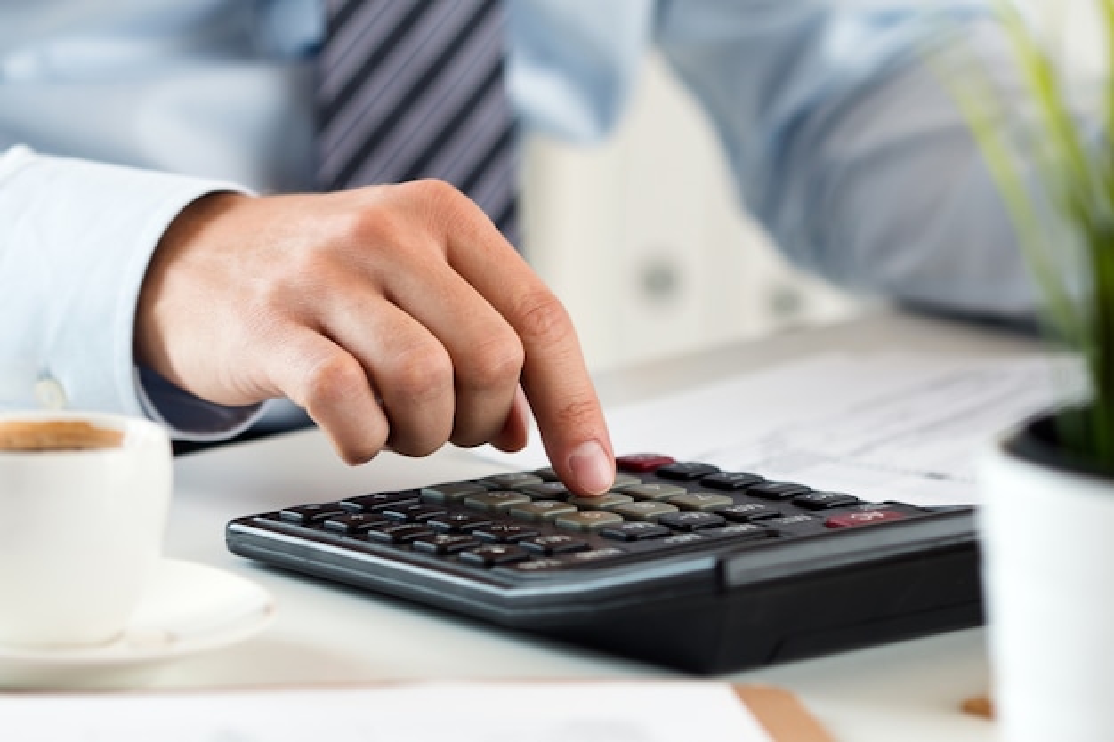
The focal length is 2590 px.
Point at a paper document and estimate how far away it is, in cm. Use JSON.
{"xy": [851, 422], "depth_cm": 90.2}
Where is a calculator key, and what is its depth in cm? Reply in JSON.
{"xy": [863, 518], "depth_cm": 65.2}
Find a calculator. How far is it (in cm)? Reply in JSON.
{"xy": [648, 561], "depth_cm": 62.3}
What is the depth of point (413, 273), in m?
0.756
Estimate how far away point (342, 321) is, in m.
0.751
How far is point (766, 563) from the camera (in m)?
0.612
